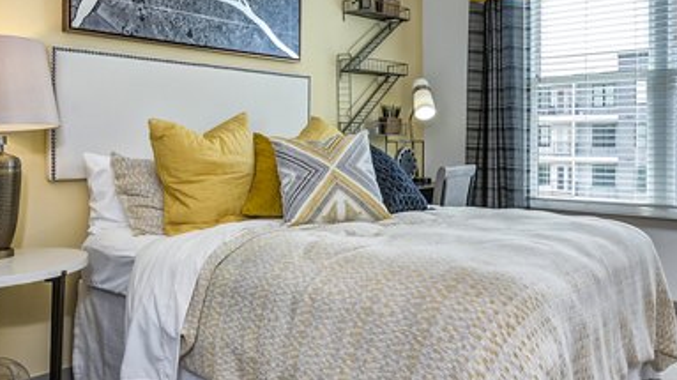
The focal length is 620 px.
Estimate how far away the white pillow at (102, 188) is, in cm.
270.9
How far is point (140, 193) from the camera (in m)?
2.682
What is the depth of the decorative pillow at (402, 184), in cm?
304.3
